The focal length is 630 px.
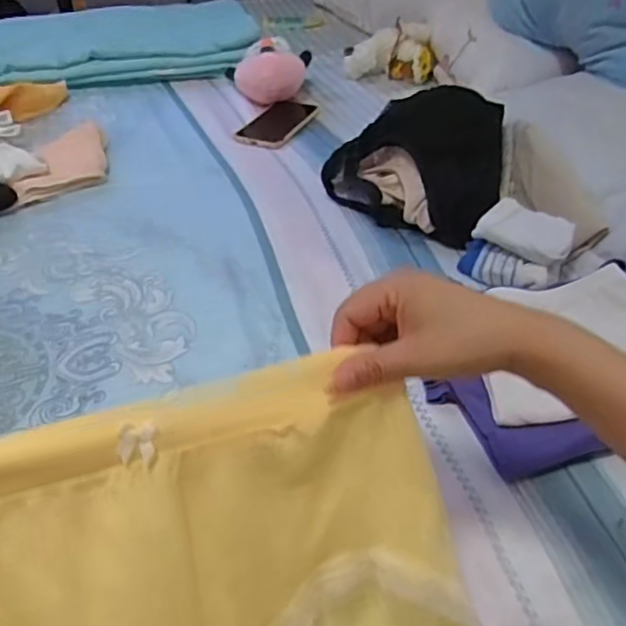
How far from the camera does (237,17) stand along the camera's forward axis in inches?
44.78

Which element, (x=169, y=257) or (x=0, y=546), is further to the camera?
(x=169, y=257)

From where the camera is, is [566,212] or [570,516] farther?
[566,212]

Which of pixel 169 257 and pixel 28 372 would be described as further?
pixel 169 257

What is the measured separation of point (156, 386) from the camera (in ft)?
1.892

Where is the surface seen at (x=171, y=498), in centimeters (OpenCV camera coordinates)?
(-7.3, 9.6, 33.7)

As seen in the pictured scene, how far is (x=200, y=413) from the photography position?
0.338 m

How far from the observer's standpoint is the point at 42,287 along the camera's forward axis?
2.204 feet

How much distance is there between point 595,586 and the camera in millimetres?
440

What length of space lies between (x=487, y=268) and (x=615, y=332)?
15.2 centimetres

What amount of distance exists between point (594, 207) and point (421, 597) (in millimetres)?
496

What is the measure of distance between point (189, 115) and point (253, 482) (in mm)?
742

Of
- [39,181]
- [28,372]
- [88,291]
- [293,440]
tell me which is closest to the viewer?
[293,440]

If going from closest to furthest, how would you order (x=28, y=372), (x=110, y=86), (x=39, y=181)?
(x=28, y=372) < (x=39, y=181) < (x=110, y=86)

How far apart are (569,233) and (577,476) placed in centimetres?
26.9

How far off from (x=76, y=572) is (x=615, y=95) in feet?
2.655

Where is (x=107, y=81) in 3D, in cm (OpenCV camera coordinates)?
(-34.1, -38.6, 105.4)

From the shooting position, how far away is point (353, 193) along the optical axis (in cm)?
78.6

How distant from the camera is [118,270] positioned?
69.0cm

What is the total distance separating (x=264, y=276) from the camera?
68.6 cm

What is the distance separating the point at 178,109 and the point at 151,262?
0.381m

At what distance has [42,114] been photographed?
0.991 meters

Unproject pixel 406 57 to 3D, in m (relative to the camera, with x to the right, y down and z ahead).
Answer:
(0.159, -0.432, 1.047)
